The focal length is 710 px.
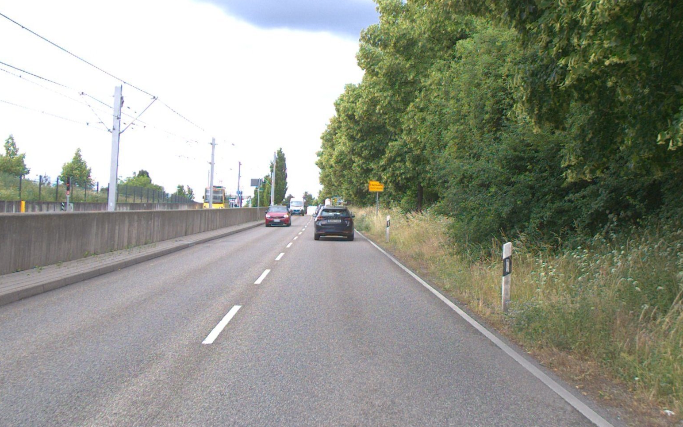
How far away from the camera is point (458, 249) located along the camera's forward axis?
15.9 m

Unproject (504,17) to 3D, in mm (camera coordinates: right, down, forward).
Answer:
(1904, -2189, 8342)

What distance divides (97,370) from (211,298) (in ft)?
16.9

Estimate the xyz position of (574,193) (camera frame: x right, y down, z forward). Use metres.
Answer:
(5.14, -0.42, 15.70)

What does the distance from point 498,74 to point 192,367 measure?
12257mm

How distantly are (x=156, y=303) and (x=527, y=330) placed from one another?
571 centimetres

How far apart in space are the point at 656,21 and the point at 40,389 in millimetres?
7570

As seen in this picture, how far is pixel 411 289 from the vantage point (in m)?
13.5

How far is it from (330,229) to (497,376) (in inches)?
938

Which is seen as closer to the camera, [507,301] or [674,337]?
[674,337]

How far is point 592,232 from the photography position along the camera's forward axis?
15125 millimetres

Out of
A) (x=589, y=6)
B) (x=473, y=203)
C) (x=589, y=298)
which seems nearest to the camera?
(x=589, y=6)

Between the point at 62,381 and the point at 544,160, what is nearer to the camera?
the point at 62,381

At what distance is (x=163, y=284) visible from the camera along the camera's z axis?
13.9 meters

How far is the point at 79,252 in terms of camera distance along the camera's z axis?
54.6ft

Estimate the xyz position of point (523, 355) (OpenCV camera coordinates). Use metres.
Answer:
(1.94, 1.45, 7.62)

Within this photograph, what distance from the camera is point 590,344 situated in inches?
309

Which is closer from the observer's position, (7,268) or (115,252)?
(7,268)

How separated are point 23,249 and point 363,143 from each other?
23.3 meters

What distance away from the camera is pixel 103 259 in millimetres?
16997

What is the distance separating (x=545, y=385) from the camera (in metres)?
6.35

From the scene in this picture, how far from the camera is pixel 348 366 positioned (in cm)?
708

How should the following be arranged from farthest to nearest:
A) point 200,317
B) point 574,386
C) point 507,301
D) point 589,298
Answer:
point 507,301 → point 200,317 → point 589,298 → point 574,386
